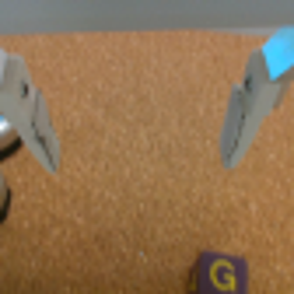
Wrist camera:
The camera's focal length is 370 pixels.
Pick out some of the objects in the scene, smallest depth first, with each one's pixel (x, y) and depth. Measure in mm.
- purple letter block: [211, 274], 265 mm
- silver metal can: [8, 134], 330 mm

